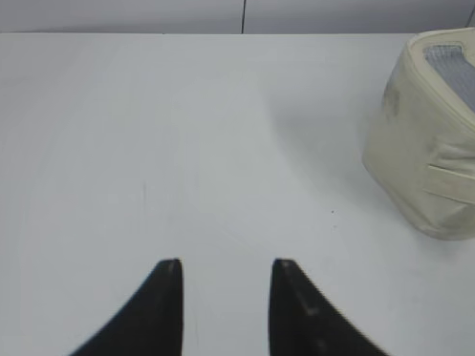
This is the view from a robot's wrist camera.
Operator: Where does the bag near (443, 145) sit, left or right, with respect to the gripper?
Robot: Going by the photo, right.
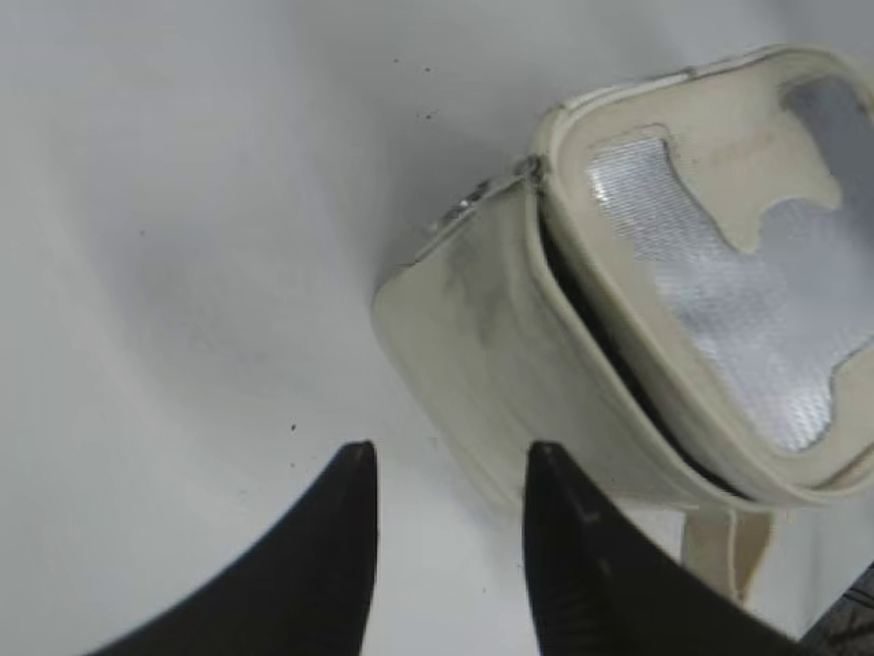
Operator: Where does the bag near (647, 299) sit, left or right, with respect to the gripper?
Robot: Going by the photo, right.
